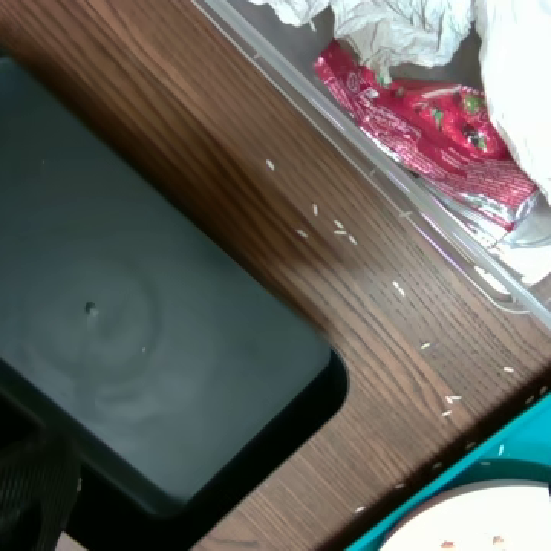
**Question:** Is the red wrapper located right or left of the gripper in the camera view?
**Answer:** right

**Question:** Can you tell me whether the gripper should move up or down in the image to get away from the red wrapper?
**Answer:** down

